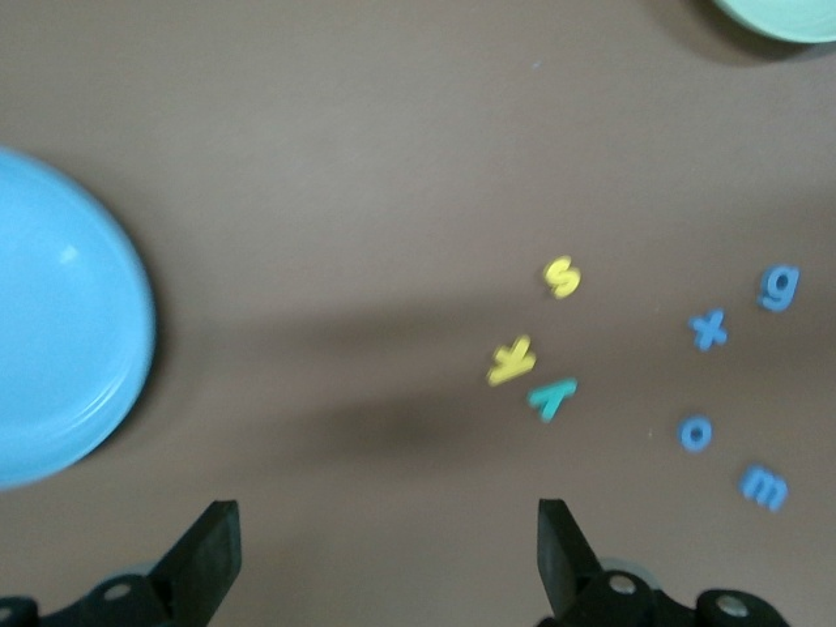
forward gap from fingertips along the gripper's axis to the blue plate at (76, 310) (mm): 148
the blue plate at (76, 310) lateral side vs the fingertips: left
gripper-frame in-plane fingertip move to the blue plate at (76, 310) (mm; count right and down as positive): [-202, -55]
